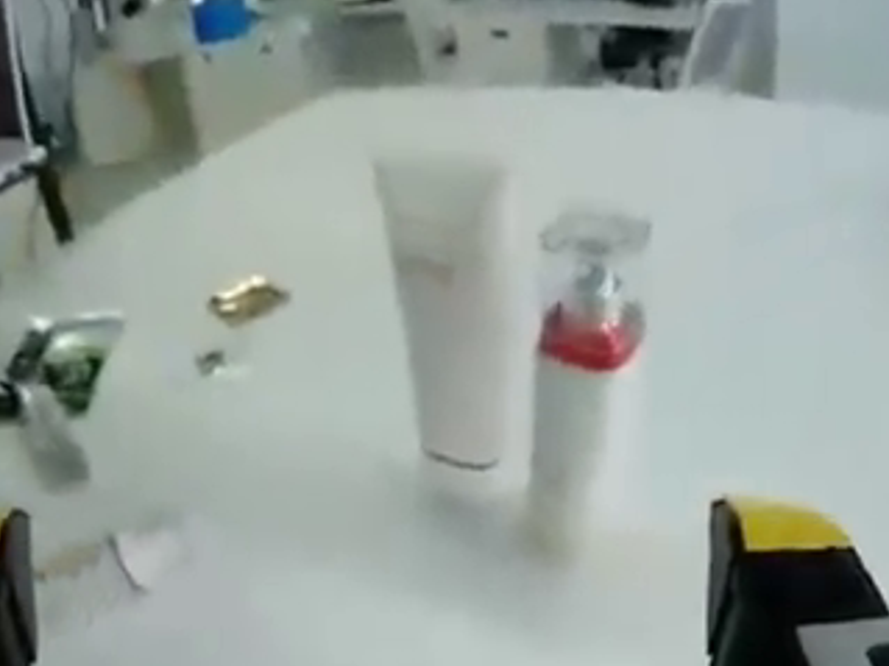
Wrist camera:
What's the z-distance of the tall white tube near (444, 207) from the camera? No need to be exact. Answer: 234 mm.
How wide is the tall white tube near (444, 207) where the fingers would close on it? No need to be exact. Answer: 49 mm.
